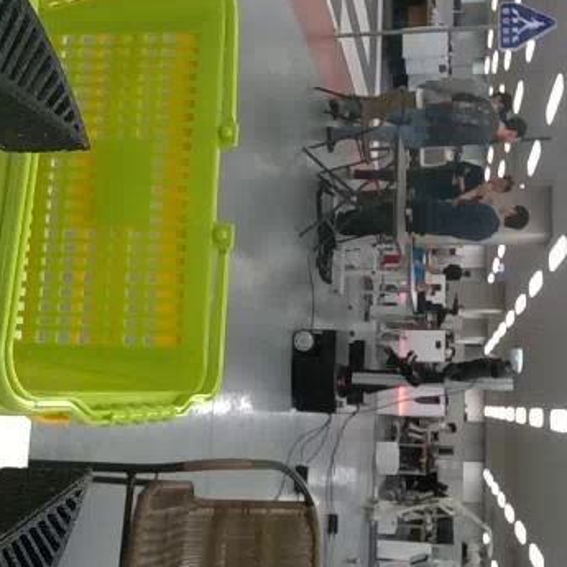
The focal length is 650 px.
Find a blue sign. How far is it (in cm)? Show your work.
Location: (525, 25)
Endpoints: (498, 25), (554, 25)
Apparent size = 554 − 498 = 56 px
Actual size ≈ 50.0 cm
Distance = focal length × actual size / apparent size = 650 × 50.0 / 56 = 580.4 cm
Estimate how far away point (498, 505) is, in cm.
916.2
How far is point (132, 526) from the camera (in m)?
1.481
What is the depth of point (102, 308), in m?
0.518
